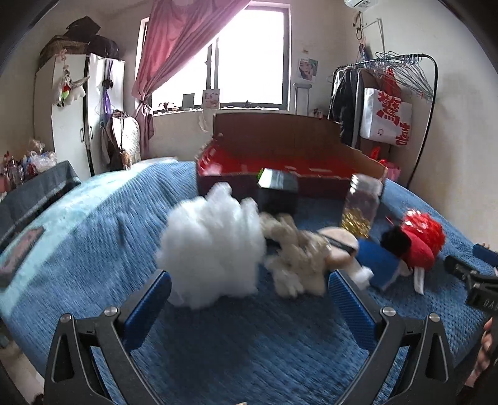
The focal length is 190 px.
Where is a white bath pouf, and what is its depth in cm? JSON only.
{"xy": [215, 252], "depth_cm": 12.8}
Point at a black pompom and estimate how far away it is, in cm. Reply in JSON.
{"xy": [395, 245], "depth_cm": 17.0}
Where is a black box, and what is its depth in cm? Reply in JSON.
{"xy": [277, 190], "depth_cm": 18.6}
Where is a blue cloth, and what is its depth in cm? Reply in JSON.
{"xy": [378, 268], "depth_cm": 14.8}
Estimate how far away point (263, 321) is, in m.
0.13
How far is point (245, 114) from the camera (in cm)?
48.2
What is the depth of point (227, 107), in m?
1.92
